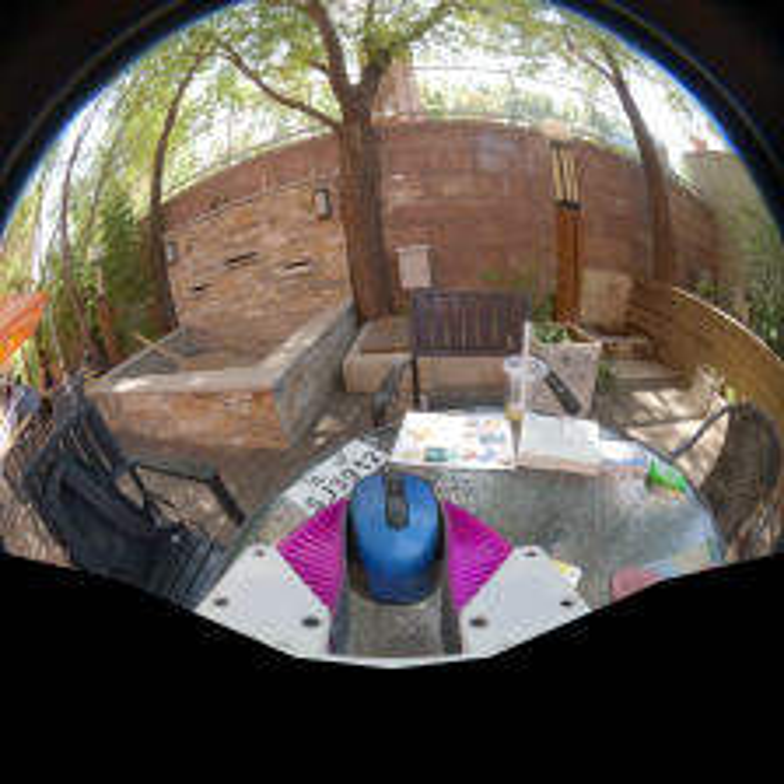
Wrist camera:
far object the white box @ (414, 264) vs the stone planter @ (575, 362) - The white box.
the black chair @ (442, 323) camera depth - 1.154 metres.
